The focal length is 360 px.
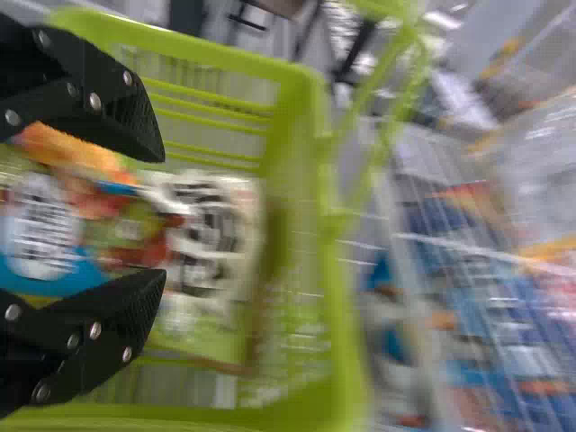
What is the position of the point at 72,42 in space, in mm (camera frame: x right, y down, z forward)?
(-65, -51, 104)

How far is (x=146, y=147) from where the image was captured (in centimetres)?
14.4

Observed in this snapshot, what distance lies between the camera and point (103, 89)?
4.50 inches

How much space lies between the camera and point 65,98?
101 millimetres

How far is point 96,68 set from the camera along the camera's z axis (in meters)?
0.112

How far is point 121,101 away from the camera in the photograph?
125 mm

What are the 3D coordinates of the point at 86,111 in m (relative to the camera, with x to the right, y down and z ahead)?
(-0.064, -0.032, 0.109)

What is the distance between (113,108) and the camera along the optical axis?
121mm

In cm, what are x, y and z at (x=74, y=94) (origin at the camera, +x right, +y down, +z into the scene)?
(-6.4, -3.5, 10.4)

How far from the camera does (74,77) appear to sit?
0.341 feet

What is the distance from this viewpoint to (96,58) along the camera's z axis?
11.2 centimetres

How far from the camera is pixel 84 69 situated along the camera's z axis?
10.7cm
